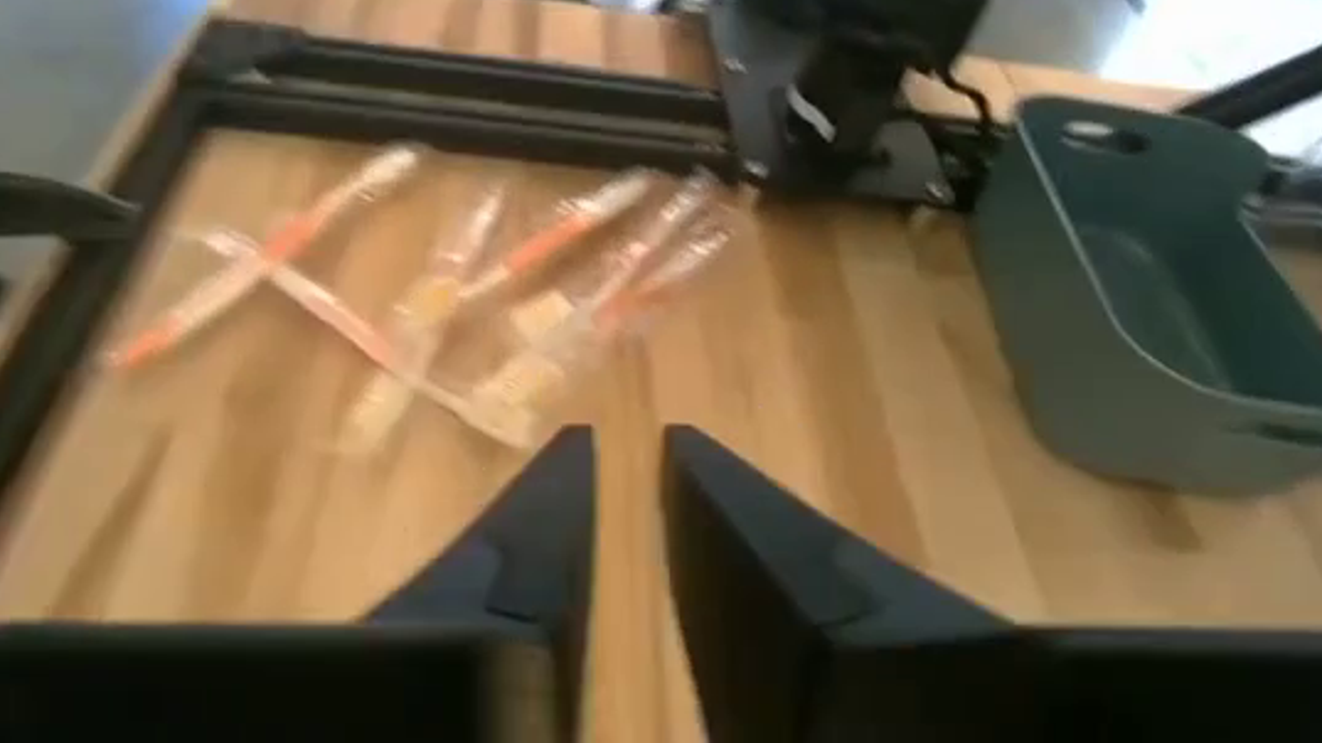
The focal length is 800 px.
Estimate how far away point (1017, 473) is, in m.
0.359
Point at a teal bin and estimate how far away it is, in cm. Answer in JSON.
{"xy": [1148, 409], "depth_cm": 32.1}
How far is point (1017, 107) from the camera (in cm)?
41.7
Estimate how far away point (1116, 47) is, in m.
2.389
